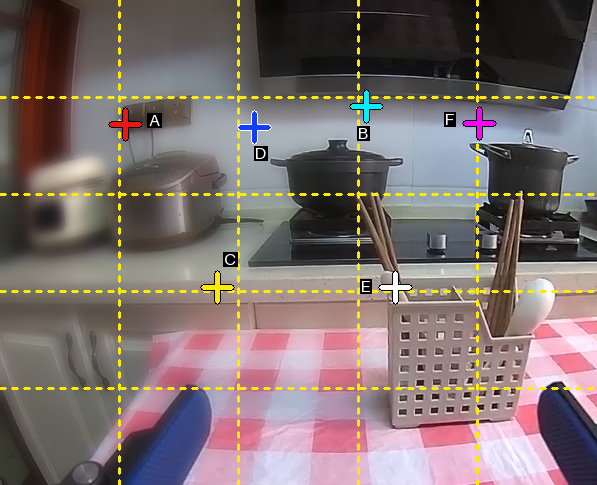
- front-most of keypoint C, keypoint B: keypoint C
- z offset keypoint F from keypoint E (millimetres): 699
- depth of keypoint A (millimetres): 1203
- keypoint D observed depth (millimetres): 1174
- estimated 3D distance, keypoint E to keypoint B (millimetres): 862
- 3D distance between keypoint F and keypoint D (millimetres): 684
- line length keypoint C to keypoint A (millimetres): 858
